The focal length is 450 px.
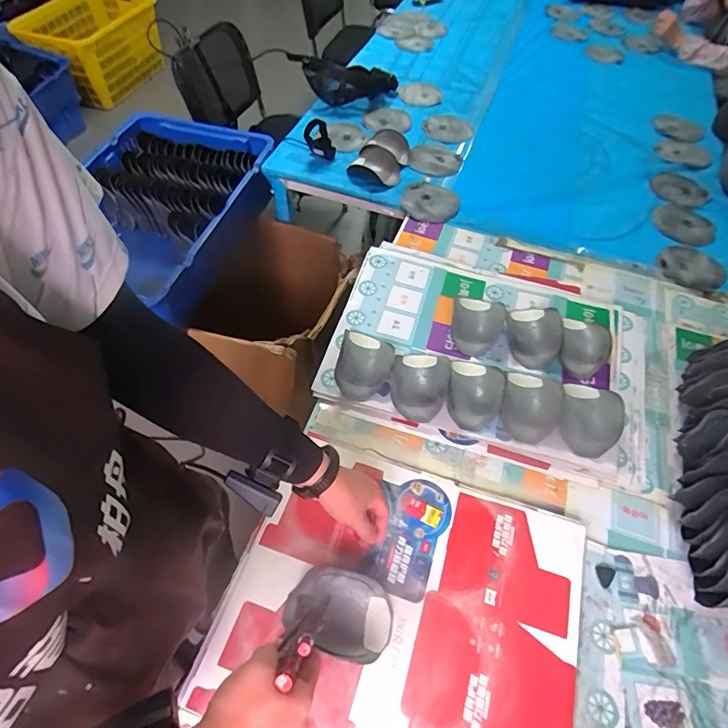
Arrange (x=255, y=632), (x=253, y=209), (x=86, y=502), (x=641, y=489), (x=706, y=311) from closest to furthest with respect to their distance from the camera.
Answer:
(x=86, y=502)
(x=255, y=632)
(x=641, y=489)
(x=706, y=311)
(x=253, y=209)

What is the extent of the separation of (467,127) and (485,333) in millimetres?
845

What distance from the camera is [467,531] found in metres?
0.689

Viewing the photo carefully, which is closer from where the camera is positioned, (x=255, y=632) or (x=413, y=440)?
(x=255, y=632)

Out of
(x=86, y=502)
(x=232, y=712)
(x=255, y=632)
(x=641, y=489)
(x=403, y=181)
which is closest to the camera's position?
(x=86, y=502)

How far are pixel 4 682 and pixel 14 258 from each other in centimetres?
24.5

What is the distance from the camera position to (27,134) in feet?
0.902

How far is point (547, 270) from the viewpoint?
1.050 metres

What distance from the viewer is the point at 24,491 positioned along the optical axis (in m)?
0.241

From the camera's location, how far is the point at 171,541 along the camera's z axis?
421 millimetres

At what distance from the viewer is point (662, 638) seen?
24.99 inches

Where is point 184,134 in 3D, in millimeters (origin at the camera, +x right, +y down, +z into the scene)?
(-539, -691, 1355)

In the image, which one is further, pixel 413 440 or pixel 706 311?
pixel 706 311

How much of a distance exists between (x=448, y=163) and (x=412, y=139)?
0.190 m

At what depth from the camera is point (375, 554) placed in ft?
2.186

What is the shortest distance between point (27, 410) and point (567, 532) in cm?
70.5

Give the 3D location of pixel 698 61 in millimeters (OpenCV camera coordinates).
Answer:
(1399, -1264, 1884)

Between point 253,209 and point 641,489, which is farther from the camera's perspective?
point 253,209

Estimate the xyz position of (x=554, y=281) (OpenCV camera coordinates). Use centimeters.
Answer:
(43.1, -18.6, 101.9)

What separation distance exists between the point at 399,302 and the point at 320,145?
1.904 ft

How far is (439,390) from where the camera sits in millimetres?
797

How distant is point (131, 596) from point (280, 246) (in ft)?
3.904

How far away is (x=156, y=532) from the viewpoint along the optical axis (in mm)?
413
